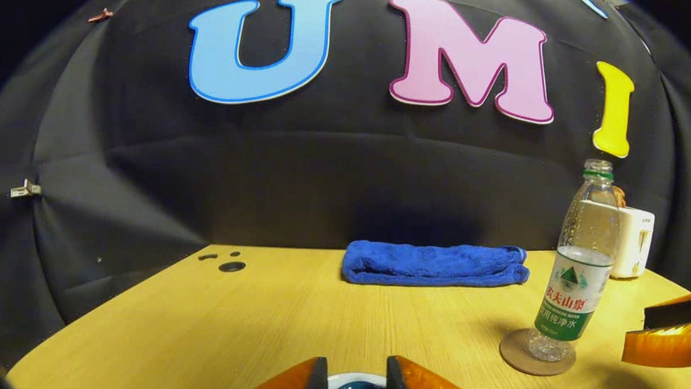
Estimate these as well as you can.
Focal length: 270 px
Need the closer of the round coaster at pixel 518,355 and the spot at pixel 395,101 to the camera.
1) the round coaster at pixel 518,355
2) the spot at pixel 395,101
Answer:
1) the round coaster at pixel 518,355
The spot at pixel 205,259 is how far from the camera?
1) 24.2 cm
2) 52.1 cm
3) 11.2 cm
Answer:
2) 52.1 cm
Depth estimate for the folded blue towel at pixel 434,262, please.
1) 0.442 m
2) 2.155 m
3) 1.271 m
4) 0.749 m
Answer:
1) 0.442 m
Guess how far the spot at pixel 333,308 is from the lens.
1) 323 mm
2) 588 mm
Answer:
1) 323 mm
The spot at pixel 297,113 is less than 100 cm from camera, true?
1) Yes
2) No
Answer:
1) Yes
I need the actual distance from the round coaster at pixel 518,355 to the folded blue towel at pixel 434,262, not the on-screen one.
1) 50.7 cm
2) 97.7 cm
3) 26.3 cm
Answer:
3) 26.3 cm
